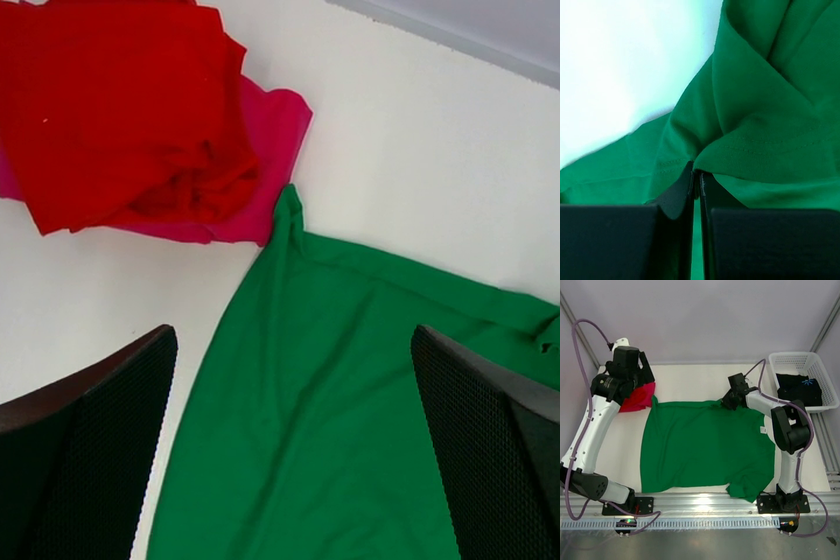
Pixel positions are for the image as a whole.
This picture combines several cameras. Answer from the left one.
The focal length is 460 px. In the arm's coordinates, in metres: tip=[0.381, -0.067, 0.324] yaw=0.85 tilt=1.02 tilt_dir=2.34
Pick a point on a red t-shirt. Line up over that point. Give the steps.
Red t-shirt: pixel (116, 105)
Going straight down, the gripper lands at: (255, 342)
Gap right in the image: about -0.117 m
Gap up in the image: about 0.185 m
Image right, in the arm's axes = (cos(yaw), sin(yaw)) = (cos(0.85), sin(0.85)) = (0.660, 0.751)
Image up, in the arm's axes = (-sin(yaw), cos(yaw)) = (-0.751, 0.660)
Move = gap right * image right + gap up * image up = -0.117 * (0.660, 0.751) + 0.185 * (-0.751, 0.660) = (-0.216, 0.034) m
Goal = tip + move = (0.381, -0.067) + (-0.216, 0.034) = (0.165, -0.033) m
Distance to move = sqrt((-0.216)^2 + 0.034^2) = 0.219 m
Lined up to begin with (within 0.02 m)? 0.219 >= 0.02, so no
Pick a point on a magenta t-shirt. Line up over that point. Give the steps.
Magenta t-shirt: pixel (273, 128)
Going straight down, the gripper lands at: (255, 342)
Gap right in the image: about 0.012 m
Gap up in the image: about 0.203 m
Image right, in the arm's axes = (cos(yaw), sin(yaw)) = (cos(0.85), sin(0.85)) = (0.660, 0.751)
Image up, in the arm's axes = (-sin(yaw), cos(yaw)) = (-0.751, 0.660)
Move = gap right * image right + gap up * image up = 0.012 * (0.660, 0.751) + 0.203 * (-0.751, 0.660) = (-0.145, 0.143) m
Goal = tip + move = (0.381, -0.067) + (-0.145, 0.143) = (0.236, 0.076) m
Distance to move = sqrt((-0.145)^2 + 0.143^2) = 0.204 m
Lined up to begin with (within 0.02 m)? 0.204 >= 0.02, so no
